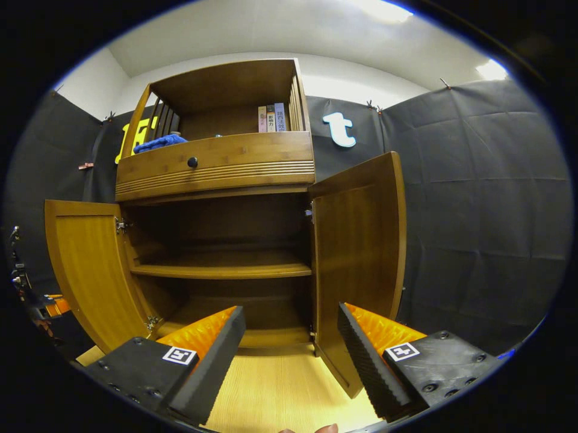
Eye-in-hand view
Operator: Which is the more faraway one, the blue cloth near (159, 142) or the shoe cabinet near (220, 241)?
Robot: The shoe cabinet
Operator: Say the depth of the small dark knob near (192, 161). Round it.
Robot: Approx. 16 in
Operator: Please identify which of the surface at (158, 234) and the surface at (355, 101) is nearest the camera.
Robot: The surface at (158, 234)
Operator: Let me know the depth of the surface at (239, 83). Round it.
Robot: Approx. 24 in
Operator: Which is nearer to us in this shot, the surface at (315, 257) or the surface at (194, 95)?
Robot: The surface at (315, 257)
